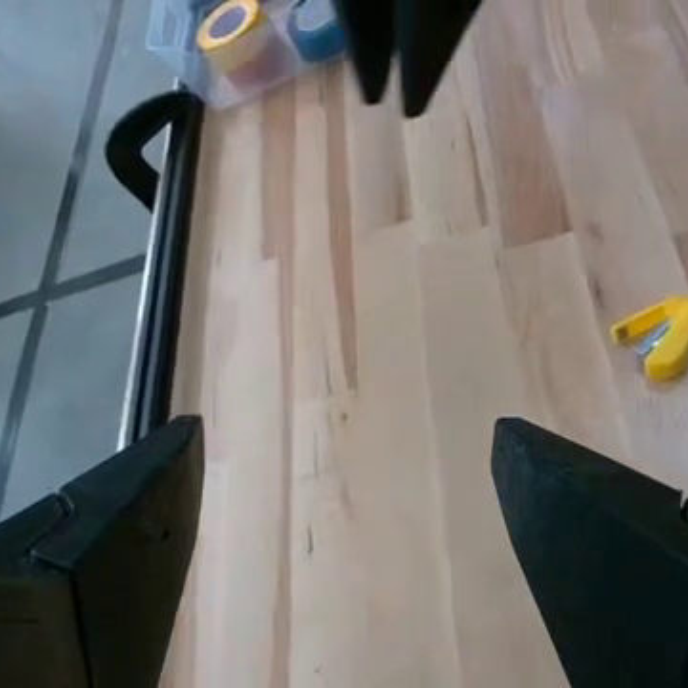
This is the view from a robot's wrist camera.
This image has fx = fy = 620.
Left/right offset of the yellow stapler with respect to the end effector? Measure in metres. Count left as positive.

-0.161

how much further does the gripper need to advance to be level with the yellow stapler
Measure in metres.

0.180

